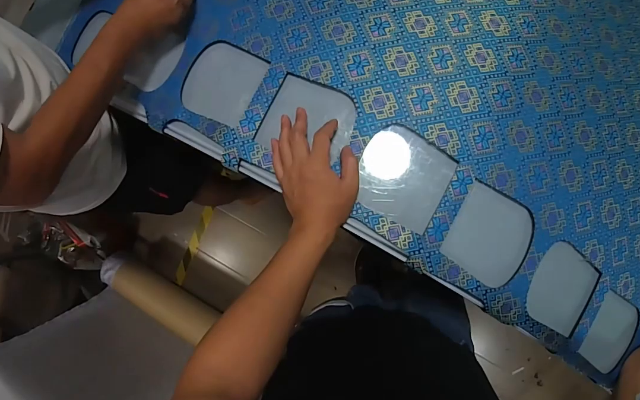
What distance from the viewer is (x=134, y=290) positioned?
133.3cm

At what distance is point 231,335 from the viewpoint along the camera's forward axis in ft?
1.21

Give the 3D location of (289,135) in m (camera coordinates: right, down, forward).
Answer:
(-0.041, -0.088, 0.491)

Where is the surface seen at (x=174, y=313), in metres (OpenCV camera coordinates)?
(-0.572, 0.450, 1.315)

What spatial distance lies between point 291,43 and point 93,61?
0.945 ft

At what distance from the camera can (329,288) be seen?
1.43m

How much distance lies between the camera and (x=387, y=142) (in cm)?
168.9

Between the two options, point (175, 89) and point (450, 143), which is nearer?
point (450, 143)

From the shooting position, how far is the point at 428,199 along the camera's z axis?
1.631ft

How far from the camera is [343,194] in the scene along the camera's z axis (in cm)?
46.4

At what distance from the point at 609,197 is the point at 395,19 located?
43.7 centimetres

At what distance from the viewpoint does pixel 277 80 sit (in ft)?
1.71

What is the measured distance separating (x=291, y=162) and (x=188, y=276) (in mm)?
1216

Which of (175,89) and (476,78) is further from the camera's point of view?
(175,89)

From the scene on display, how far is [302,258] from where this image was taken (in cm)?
44.8

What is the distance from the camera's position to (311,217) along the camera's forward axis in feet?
1.51

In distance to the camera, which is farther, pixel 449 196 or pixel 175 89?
pixel 175 89

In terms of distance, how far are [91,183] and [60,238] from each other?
3.328 feet

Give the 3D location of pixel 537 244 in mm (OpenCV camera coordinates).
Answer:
(324, 57, 469)

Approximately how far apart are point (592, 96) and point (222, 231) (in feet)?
4.59

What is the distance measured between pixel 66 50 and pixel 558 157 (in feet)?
3.00
